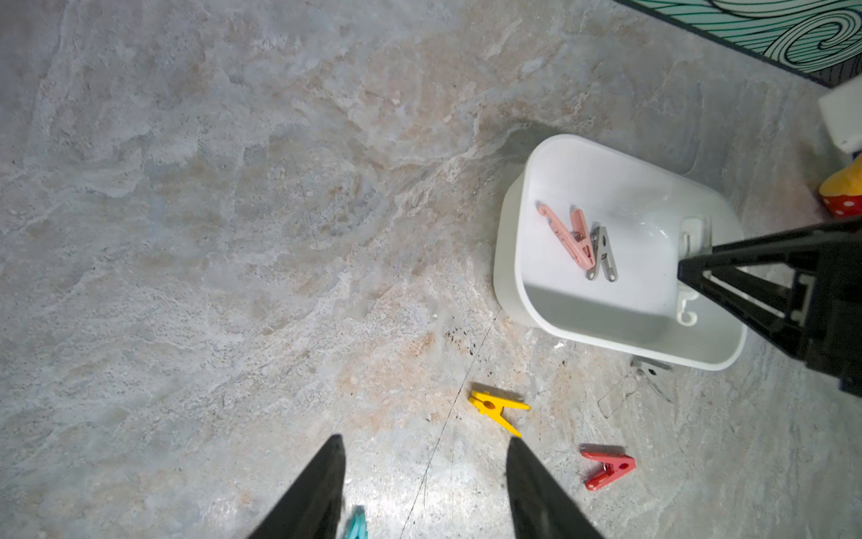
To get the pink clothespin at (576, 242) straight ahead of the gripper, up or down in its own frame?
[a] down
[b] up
[a] down
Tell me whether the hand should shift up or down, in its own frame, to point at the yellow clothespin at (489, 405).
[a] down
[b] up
[a] down
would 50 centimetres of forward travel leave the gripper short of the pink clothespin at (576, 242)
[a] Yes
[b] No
[b] No
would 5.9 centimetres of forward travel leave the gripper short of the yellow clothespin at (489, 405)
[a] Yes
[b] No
[a] Yes
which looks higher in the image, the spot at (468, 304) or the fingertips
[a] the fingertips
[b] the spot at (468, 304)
[b] the spot at (468, 304)
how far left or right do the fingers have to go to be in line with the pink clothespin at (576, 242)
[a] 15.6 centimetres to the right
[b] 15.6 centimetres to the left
[a] 15.6 centimetres to the right
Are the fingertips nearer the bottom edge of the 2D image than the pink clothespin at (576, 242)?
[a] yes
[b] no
[a] yes
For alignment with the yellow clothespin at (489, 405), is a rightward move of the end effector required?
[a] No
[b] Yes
[b] Yes
